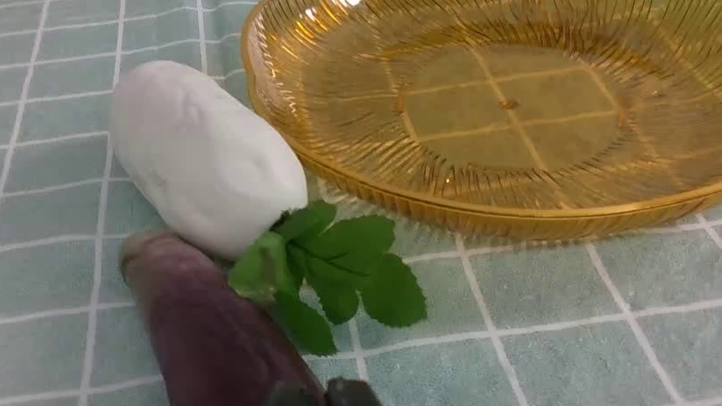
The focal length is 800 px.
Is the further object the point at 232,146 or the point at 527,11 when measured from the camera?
the point at 527,11

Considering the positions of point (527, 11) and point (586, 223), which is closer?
point (586, 223)

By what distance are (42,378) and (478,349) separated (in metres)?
0.152

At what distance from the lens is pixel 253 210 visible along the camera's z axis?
10.78 inches

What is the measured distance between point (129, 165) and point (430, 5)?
209 mm

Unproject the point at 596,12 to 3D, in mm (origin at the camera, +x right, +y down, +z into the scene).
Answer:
(123, -100, 438)

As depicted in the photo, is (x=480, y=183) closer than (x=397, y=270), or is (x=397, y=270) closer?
(x=397, y=270)

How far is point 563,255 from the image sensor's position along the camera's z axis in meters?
0.311

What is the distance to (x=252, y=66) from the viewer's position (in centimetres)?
34.9

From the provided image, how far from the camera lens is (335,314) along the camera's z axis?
0.286 m

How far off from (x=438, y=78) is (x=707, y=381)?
203 millimetres

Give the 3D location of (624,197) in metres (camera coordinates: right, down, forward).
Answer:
(0.106, -0.002, 0.333)

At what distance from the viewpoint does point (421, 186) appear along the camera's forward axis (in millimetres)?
345

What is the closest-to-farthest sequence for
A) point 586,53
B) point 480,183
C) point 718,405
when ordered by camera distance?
1. point 718,405
2. point 480,183
3. point 586,53

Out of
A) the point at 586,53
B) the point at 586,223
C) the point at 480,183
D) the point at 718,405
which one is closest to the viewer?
the point at 718,405

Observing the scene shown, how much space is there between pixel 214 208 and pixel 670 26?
271 mm

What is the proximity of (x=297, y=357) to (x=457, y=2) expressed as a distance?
269mm

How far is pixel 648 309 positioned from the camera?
29.0 centimetres

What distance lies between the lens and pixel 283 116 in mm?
343

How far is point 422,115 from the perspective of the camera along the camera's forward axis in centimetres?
38.6

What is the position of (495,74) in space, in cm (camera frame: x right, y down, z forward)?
(6.7, -6.5, 41.2)

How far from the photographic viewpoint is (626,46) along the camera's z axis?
423 mm
